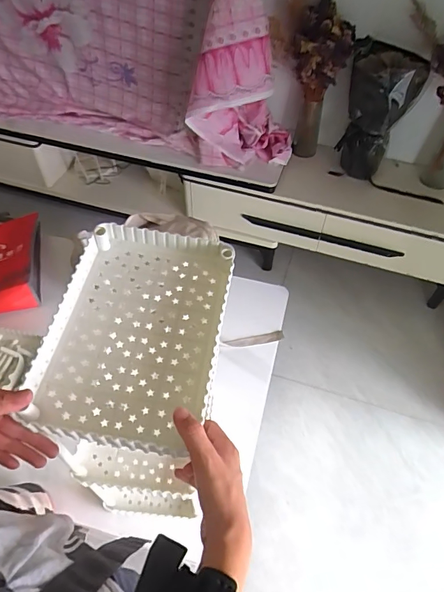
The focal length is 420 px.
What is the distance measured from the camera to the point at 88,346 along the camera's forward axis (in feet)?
1.661

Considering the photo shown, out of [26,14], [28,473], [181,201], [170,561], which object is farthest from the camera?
[181,201]

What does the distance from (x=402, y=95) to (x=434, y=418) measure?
43.08 inches

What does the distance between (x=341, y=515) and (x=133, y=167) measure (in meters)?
1.575

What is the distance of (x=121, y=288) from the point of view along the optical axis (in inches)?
22.06

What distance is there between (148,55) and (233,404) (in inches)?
46.52

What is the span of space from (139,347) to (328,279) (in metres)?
1.583

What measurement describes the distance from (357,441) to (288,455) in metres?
0.237

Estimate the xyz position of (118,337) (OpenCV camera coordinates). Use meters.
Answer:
(-0.128, 0.051, 0.516)

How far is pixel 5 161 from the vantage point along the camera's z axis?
1.831 meters

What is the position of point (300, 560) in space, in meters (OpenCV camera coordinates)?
(0.207, 0.700, 1.103)

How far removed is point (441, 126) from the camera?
1437 millimetres

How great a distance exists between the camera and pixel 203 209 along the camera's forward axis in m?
1.661

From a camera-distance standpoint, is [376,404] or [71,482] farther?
[376,404]

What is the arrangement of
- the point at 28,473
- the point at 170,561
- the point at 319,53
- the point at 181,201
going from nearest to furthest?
the point at 170,561, the point at 28,473, the point at 319,53, the point at 181,201

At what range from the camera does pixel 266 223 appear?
5.261ft

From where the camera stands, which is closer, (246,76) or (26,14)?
(246,76)

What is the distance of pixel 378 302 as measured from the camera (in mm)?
1891

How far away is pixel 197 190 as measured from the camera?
1.611 meters

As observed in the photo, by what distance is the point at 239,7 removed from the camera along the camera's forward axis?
3.802ft

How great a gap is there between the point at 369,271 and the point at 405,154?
52.7cm

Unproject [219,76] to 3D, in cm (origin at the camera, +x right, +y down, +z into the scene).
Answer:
(-0.7, -67.0, 127.2)

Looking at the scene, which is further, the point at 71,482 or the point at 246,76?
the point at 246,76
